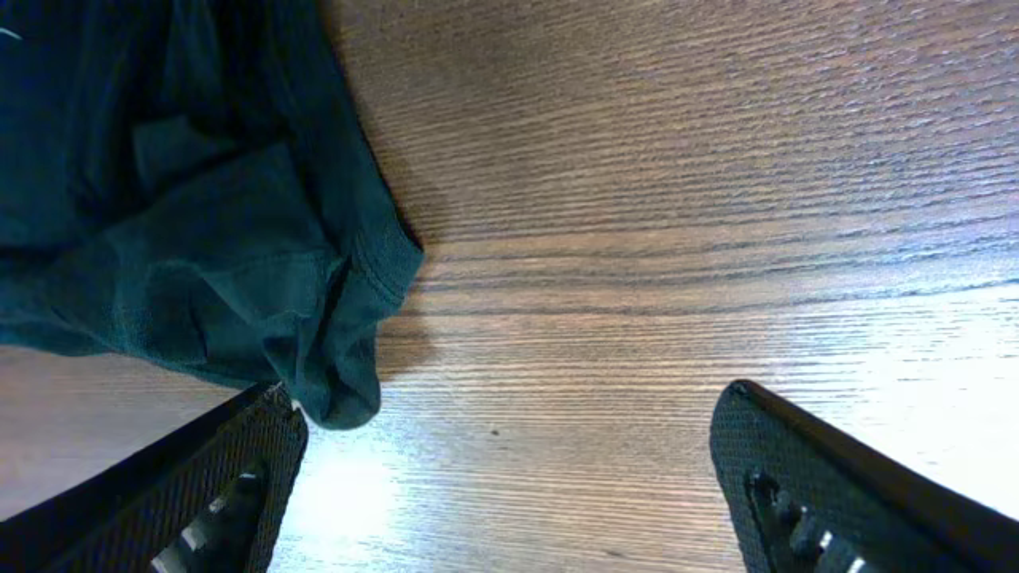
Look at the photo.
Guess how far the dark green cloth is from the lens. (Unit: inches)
7.1 in
